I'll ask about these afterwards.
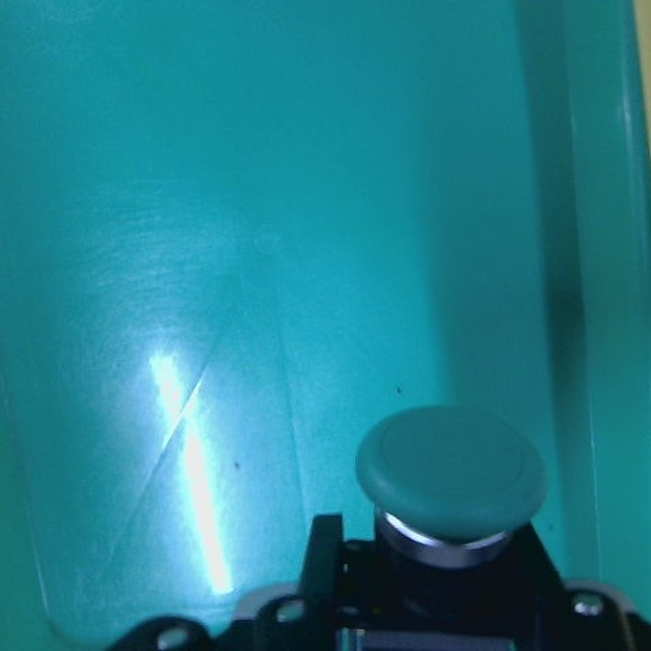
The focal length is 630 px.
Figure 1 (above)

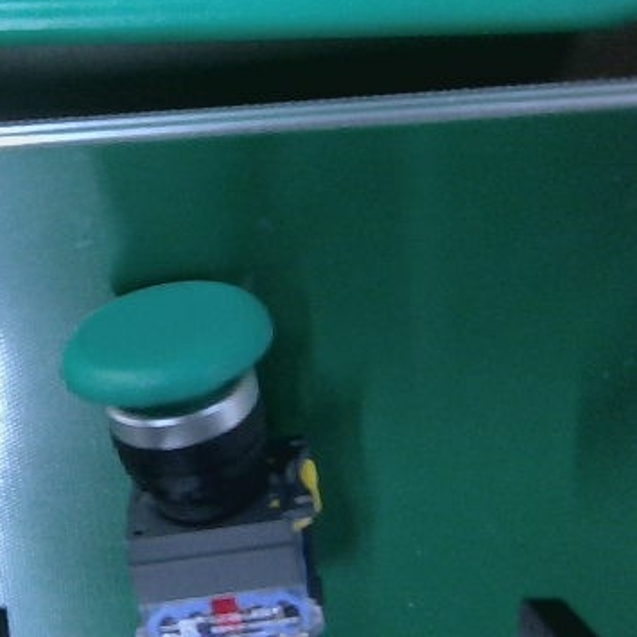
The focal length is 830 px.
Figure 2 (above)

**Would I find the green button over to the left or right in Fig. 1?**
right

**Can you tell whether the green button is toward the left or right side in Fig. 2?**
left

